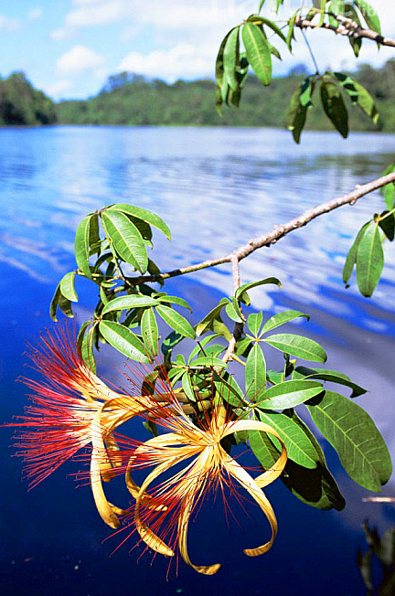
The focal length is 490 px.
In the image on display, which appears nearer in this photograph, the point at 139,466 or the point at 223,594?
the point at 139,466

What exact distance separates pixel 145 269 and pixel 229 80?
0.63 meters

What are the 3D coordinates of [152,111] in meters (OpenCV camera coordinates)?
(-3.73, -15.31, 40.34)

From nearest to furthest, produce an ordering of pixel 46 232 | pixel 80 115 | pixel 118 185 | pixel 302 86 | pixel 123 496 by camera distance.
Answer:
pixel 123 496
pixel 302 86
pixel 46 232
pixel 118 185
pixel 80 115

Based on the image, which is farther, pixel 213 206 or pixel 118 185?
pixel 118 185

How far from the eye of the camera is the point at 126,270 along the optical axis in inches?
98.4

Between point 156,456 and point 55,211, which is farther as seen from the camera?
point 55,211

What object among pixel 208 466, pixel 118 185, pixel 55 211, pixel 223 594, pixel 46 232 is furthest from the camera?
pixel 118 185

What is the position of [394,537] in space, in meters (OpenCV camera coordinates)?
(0.40, 0.48, 0.99)

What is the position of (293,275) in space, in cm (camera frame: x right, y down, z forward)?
(52, -12, 267)

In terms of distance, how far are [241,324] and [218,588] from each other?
50cm

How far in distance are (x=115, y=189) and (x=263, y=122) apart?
3338 centimetres

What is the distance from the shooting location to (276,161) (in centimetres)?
916

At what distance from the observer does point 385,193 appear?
150 cm

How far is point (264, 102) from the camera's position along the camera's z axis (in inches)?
1523

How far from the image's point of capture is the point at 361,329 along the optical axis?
202 cm

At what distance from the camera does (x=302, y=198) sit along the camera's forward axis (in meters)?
4.85

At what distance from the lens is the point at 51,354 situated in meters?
0.69

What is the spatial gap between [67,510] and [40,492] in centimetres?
9

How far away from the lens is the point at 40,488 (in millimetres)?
1098

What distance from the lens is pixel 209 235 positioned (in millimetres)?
3419

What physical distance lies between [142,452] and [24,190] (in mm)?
5027

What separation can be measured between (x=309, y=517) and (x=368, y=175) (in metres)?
6.54
